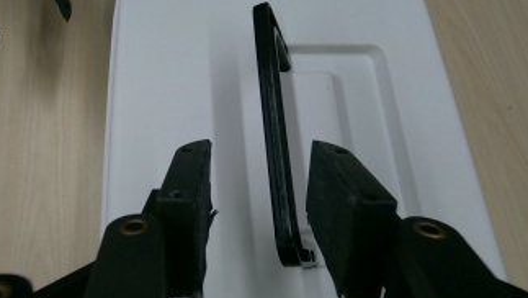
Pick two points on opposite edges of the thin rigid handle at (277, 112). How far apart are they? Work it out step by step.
True size ~ 12.0 cm
Endpoints: (264, 3), (297, 265)
Size in pixels = sqrt((297 - 264)**2 + (265 - 3)**2) = 264 px
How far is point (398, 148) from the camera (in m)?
0.176
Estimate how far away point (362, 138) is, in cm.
17.9
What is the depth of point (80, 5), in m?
0.361
